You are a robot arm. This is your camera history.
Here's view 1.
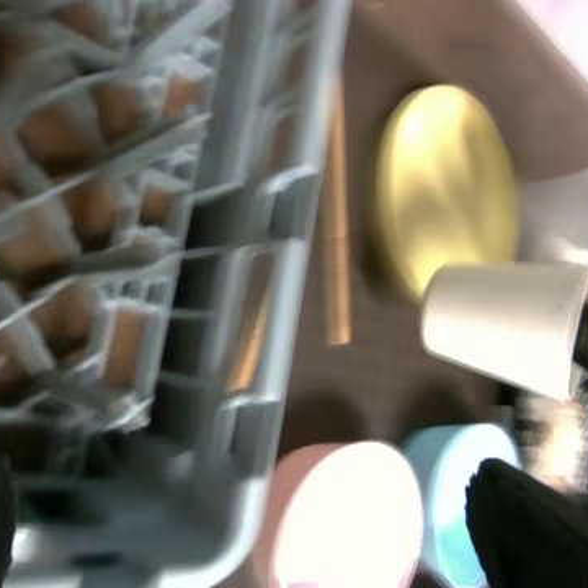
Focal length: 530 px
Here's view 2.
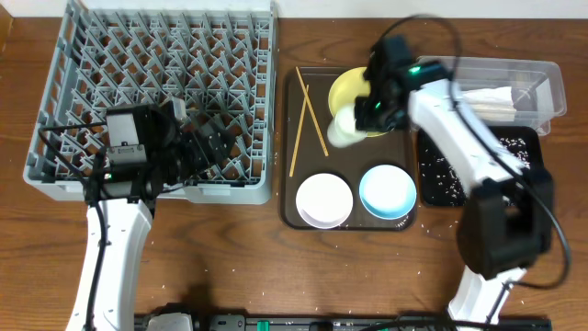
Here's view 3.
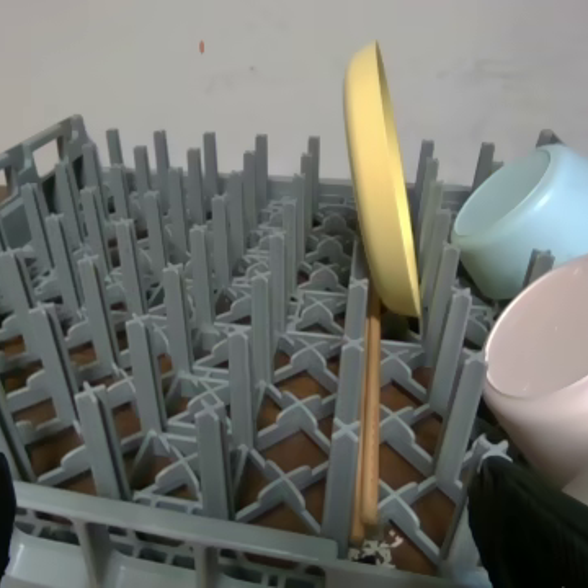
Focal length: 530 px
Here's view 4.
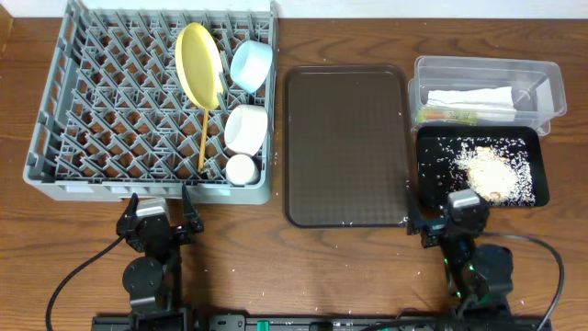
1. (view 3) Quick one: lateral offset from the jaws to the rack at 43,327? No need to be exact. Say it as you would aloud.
left: ten centimetres
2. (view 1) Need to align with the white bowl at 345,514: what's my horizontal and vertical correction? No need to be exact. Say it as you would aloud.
right: six centimetres; down: eighteen centimetres
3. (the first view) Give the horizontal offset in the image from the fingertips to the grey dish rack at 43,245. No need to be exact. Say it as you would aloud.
left: nine centimetres
